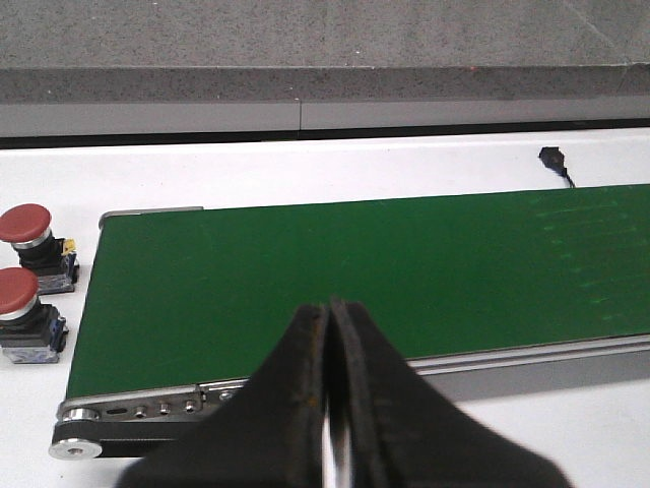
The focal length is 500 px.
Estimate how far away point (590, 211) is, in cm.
42.7
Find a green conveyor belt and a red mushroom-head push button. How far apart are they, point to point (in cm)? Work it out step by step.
Green conveyor belt: pixel (195, 294), depth ≈ 34.5 cm
Red mushroom-head push button: pixel (18, 284), depth ≈ 33.4 cm
Difference in the image plane ≈ 11.4 cm
Depth difference = 34.5 - 33.4 = 1.1 cm
Total distance = √(difference in the image plane² + depth difference²) = √(11.4² + 1.1²) = 11.5 cm
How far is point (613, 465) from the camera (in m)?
0.346
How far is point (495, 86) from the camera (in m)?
0.568
